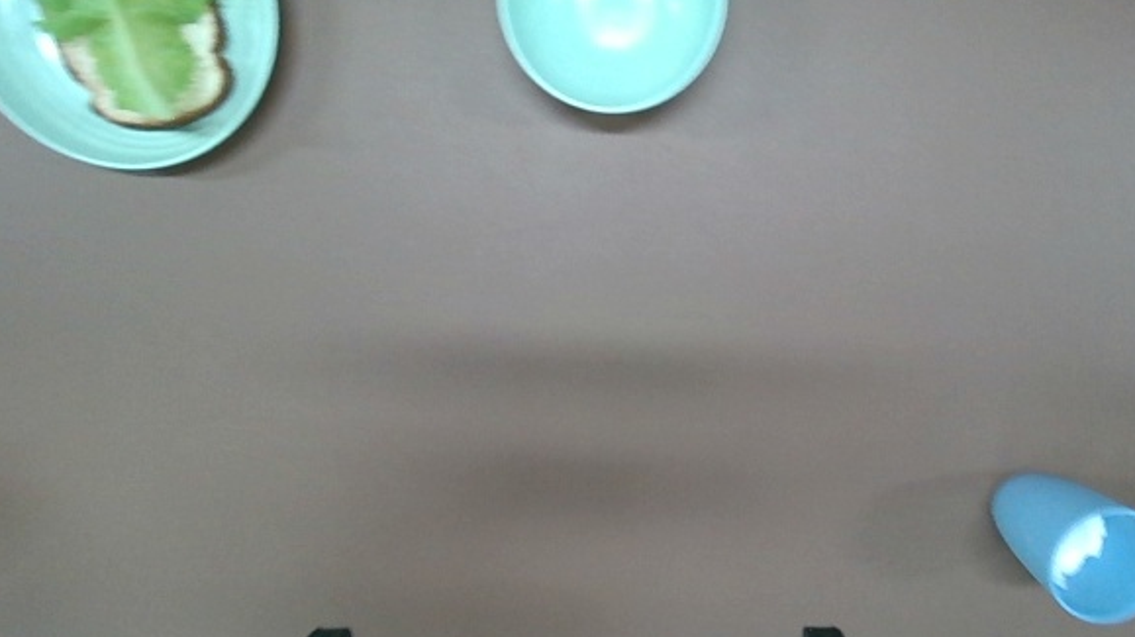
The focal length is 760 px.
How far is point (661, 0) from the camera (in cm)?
49.4
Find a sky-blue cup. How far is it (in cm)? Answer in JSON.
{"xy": [1098, 553], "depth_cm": 53.7}
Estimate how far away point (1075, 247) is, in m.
0.546
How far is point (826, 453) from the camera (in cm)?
57.2
